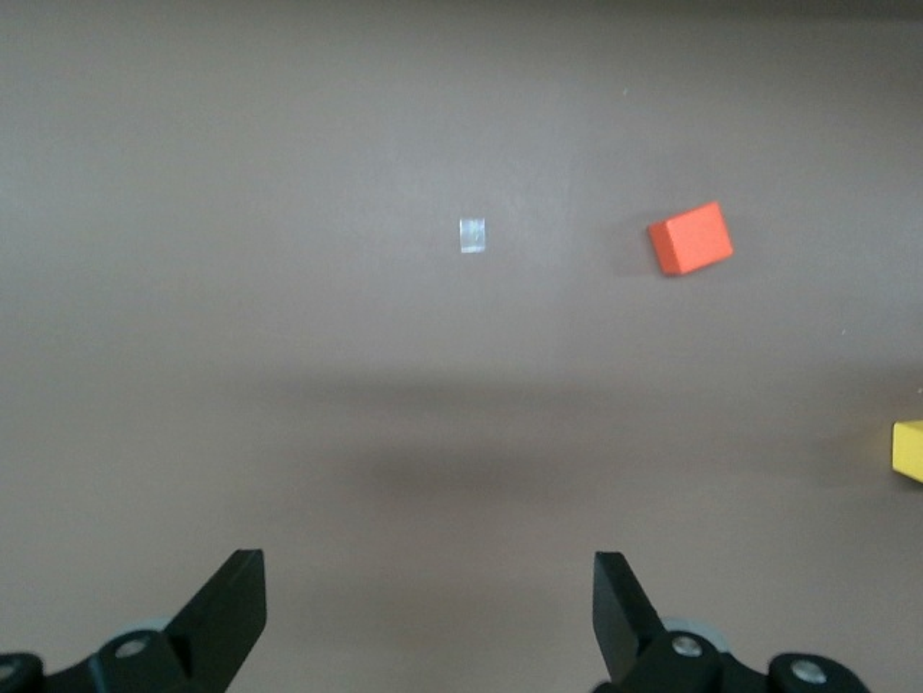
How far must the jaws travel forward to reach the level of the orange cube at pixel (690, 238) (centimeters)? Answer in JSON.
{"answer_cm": 33.7}
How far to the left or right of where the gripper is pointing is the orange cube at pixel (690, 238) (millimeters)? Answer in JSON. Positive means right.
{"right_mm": 206}
